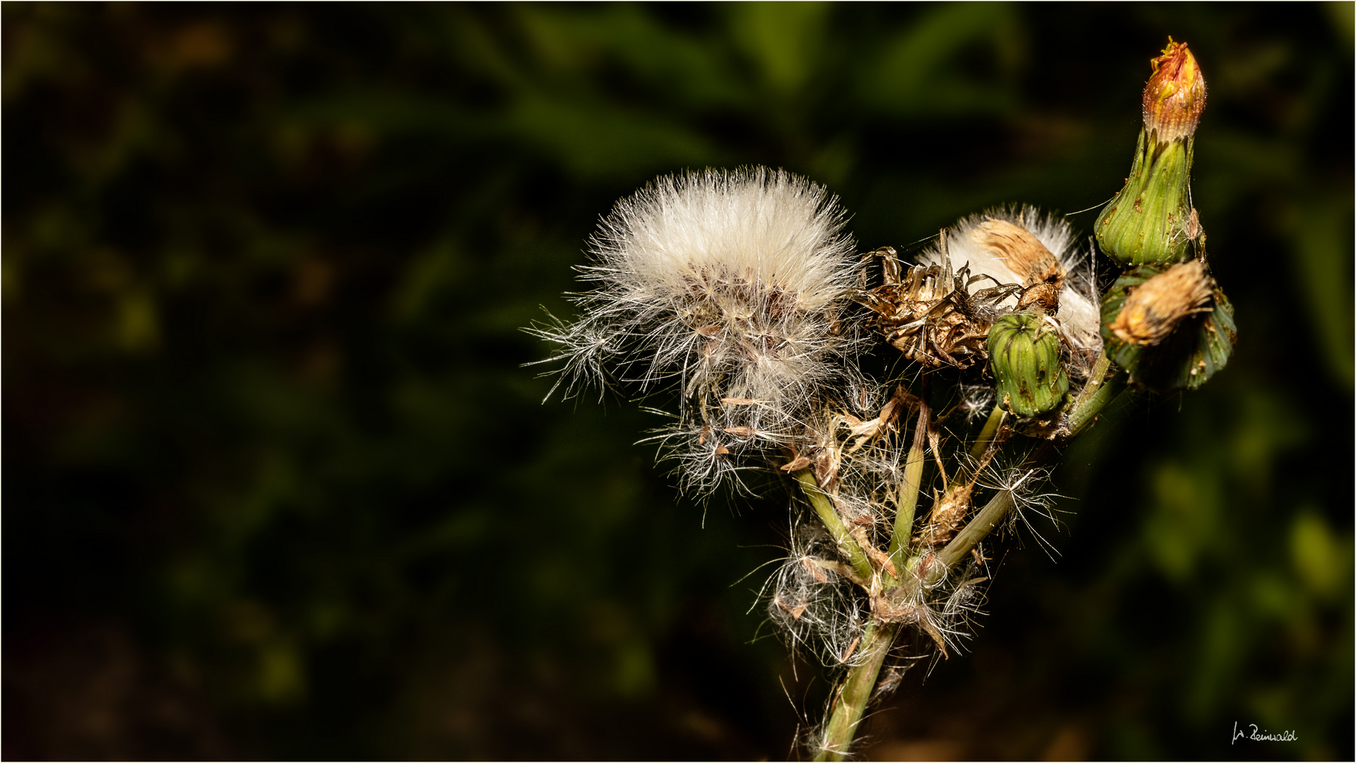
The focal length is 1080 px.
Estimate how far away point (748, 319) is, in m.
0.078
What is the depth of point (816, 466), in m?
0.078
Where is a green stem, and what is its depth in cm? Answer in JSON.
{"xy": [1037, 459], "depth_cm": 7.5}
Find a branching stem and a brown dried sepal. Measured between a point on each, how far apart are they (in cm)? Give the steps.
Branching stem: at (910, 487), depth ≈ 7.4 cm
Brown dried sepal: at (933, 312), depth ≈ 7.5 cm
Difference across the image ≈ 1.2 cm
Depth difference = 7.5 − 7.4 = 0.1 cm
Distance = √(difference across the image² + depth difference²) = √(1.2² + 0.1²) = 1.2 cm
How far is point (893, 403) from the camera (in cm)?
7.8
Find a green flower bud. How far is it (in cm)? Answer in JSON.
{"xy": [1160, 169], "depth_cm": 7.0}
